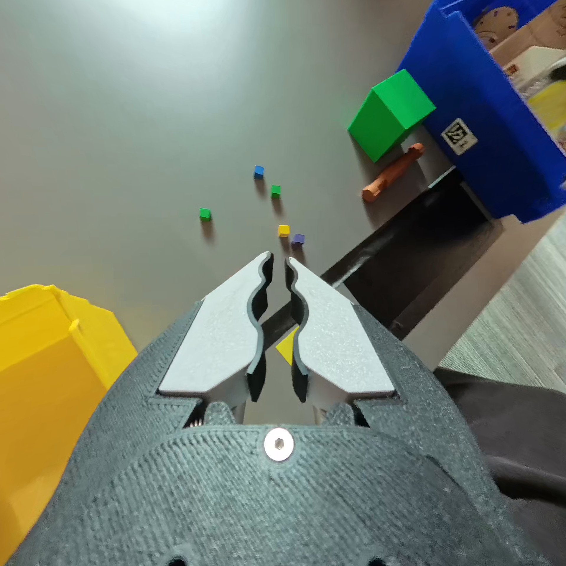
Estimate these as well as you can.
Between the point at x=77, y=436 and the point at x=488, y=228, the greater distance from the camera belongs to the point at x=488, y=228.
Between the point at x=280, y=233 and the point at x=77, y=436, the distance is 0.264 meters.
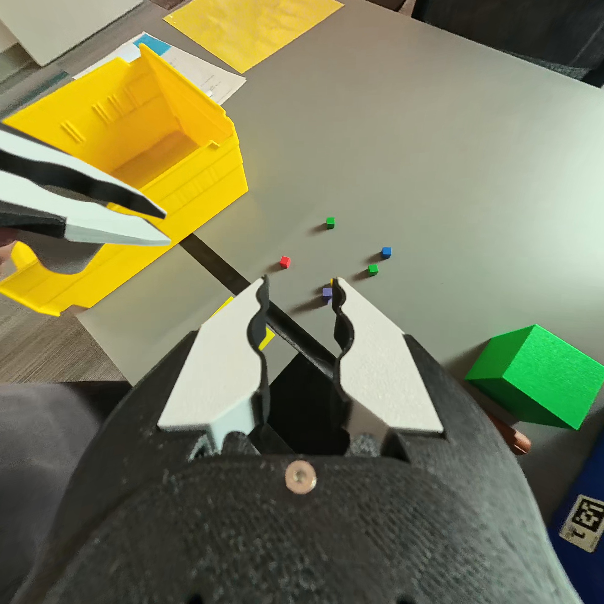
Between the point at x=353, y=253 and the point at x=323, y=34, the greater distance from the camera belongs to the point at x=323, y=34.
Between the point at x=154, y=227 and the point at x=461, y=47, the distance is 0.599 meters.
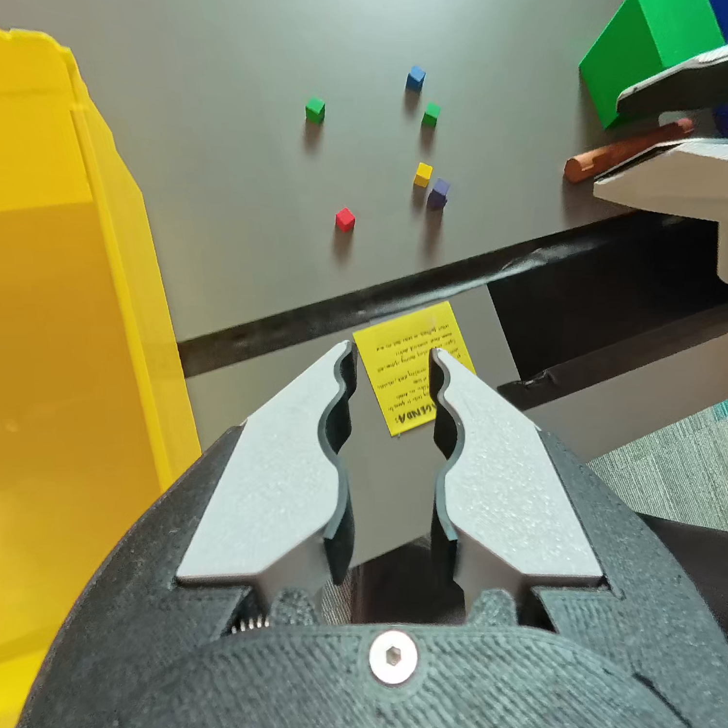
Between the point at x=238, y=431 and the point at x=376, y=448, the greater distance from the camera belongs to the point at x=376, y=448.
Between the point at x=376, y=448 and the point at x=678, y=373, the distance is 0.263 meters.
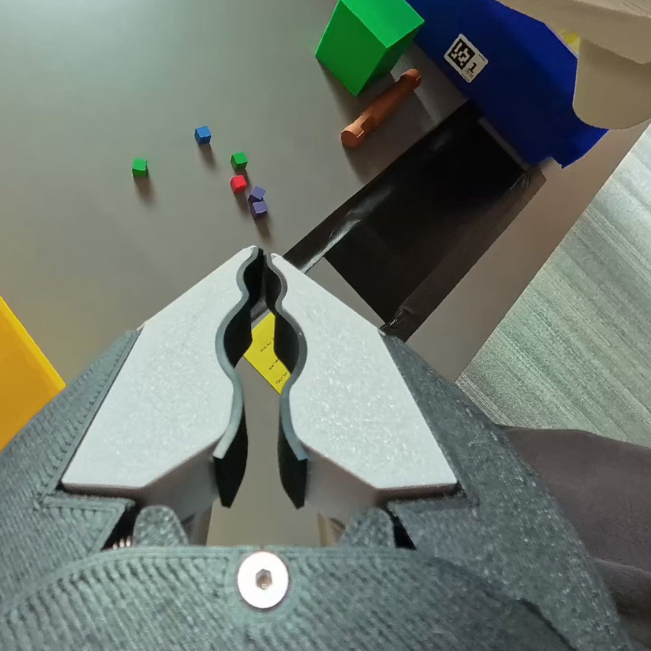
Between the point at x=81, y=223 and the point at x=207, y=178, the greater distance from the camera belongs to the point at x=207, y=178.
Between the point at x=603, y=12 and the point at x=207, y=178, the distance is 0.277 meters.
